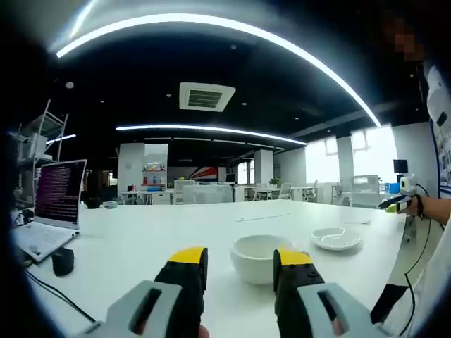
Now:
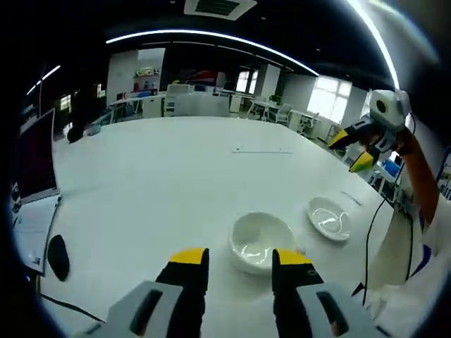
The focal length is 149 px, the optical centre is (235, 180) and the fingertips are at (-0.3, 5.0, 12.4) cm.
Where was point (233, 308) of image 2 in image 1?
[238, 316]
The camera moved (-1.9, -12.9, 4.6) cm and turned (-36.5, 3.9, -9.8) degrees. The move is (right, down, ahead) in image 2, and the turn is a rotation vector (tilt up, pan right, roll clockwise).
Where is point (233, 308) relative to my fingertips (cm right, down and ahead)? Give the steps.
In image 1: (238, 316)
Lens distortion: too large to triangulate
Estimated depth: about 15.4 cm
Right of the camera: about -0.2 cm
Down from the camera: about 18.3 cm
Offset = (right, down, depth) - fingertips = (-0.2, 18.3, 15.4) - (-0.3, 5.0, 12.4) = (0.1, 13.3, 3.0) cm
Would the fingertips close on that exact spot? no
